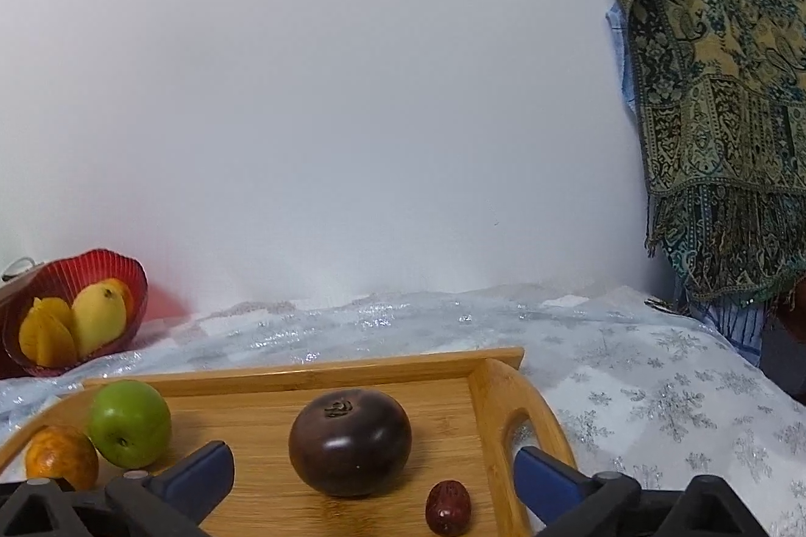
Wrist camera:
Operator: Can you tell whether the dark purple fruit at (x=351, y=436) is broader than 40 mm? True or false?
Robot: True
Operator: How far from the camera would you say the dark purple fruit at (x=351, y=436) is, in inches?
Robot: 8.8 in
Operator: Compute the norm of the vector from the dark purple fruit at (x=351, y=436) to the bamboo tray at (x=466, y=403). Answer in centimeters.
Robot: 11.0 cm
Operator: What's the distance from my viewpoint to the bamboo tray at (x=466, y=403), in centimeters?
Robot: 30.5 cm
